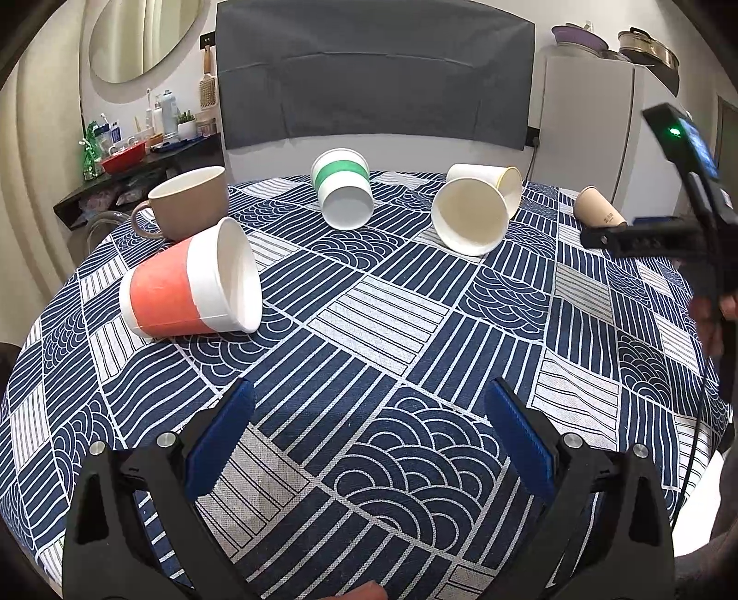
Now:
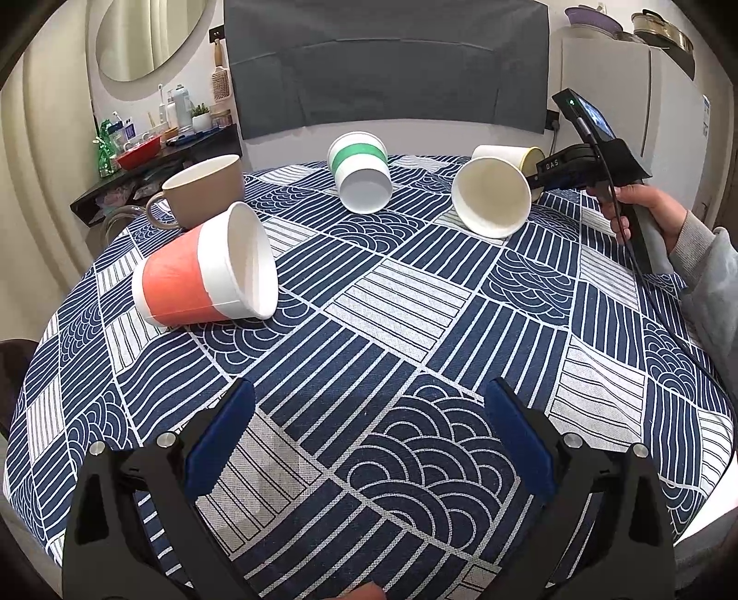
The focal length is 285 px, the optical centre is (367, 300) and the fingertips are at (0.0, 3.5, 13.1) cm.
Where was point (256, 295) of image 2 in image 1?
[241, 309]
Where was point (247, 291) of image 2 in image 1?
[233, 305]
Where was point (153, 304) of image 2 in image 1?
[141, 315]
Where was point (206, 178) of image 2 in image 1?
[193, 189]
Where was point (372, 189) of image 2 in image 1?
[354, 206]
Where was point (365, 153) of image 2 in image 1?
[347, 170]
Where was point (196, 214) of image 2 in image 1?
[181, 225]
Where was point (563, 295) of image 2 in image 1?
[538, 310]
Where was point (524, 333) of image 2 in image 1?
[500, 347]
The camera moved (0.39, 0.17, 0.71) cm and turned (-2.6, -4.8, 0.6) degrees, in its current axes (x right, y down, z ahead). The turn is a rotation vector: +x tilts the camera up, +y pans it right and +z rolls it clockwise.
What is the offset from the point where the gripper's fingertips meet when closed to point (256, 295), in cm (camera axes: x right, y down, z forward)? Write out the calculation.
In image 1: (241, 309)
Lens distortion: too large to triangulate
Estimated depth ≈ 17.5 cm
Right of the camera ≈ -7.2 cm
Down from the camera ≈ -0.3 cm
From the fingertips = (right, down, depth) − fingertips = (-7.2, -0.3, 17.5) − (0.0, 3.5, 13.1) = (-7.2, -3.8, 4.4) cm
Between the fingers? no
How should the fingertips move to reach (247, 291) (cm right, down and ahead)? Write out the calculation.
In image 1: (233, 305)
Lens distortion: too large to triangulate
Estimated depth ≈ 16.2 cm
Right of the camera ≈ -7.2 cm
Down from the camera ≈ -0.6 cm
From the fingertips = (right, down, depth) − fingertips = (-7.2, -0.6, 16.2) − (0.0, 3.5, 13.1) = (-7.2, -4.1, 3.1) cm
Between the fingers? no
